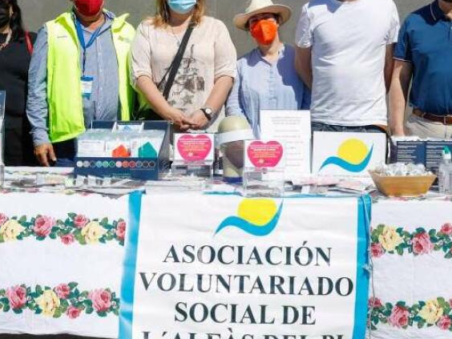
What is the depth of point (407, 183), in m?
3.71
